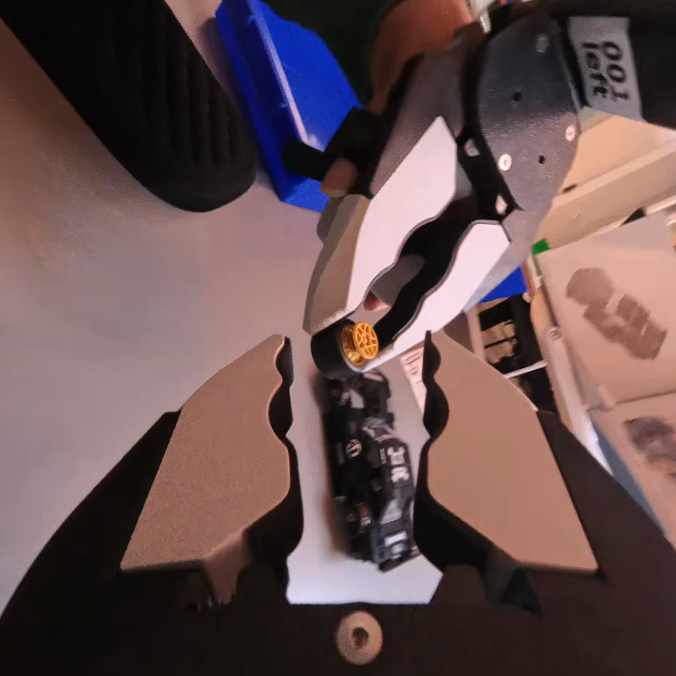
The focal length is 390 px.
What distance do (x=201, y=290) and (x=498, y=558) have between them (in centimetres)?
24.1

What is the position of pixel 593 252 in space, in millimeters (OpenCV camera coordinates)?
(285, -93, 426)

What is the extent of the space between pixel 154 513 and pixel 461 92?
0.536ft

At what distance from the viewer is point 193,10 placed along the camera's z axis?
1.202ft

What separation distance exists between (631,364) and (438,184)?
36.4cm

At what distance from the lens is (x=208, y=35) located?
37.2 centimetres

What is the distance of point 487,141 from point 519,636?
161mm

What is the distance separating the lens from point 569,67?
0.529ft

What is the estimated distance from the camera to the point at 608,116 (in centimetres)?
428.6

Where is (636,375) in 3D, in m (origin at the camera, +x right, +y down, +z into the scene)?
(0.309, 0.040, 0.383)

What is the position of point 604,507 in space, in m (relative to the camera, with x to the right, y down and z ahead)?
(0.048, 0.031, 0.065)

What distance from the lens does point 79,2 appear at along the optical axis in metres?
0.244

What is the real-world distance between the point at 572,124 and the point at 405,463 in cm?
24.6

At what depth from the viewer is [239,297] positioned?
286 millimetres

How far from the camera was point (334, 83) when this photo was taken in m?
0.524

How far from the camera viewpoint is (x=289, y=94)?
33.9 centimetres

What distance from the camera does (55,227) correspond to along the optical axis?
20.5 centimetres

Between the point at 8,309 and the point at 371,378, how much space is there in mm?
236
